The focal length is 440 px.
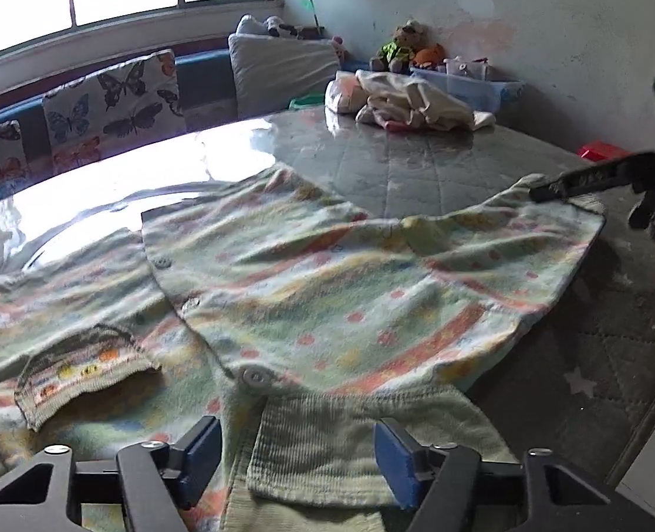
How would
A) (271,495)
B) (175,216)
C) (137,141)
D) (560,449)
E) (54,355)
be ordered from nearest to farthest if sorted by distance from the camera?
(271,495) < (560,449) < (54,355) < (175,216) < (137,141)

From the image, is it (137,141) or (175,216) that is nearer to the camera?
(175,216)

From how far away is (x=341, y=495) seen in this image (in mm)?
148

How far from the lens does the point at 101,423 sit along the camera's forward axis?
0.591ft

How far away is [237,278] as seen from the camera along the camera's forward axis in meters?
0.300

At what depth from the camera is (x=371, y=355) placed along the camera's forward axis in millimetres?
224

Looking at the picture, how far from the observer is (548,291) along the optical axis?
26.5 centimetres

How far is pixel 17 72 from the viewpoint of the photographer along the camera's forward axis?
181.8 cm

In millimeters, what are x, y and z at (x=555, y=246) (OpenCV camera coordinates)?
(187, -20, 325)

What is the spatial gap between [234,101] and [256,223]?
5.966 feet

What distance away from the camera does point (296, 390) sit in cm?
19.8

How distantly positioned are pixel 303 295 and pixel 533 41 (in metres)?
1.802

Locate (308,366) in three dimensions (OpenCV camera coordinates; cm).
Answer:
(-1.0, 5.1, 21.8)

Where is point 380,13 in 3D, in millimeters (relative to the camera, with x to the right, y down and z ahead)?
(303, -1382, 2081)

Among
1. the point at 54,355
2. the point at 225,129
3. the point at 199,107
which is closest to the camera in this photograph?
the point at 54,355

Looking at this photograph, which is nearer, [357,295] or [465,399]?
[465,399]

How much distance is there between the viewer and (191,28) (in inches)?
94.09

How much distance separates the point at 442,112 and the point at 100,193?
0.475m

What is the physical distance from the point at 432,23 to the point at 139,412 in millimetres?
2188

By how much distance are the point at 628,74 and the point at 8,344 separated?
185.8 centimetres

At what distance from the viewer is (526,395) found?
8.05 inches

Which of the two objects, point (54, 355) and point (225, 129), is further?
point (225, 129)

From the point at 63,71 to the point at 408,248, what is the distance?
7.297ft
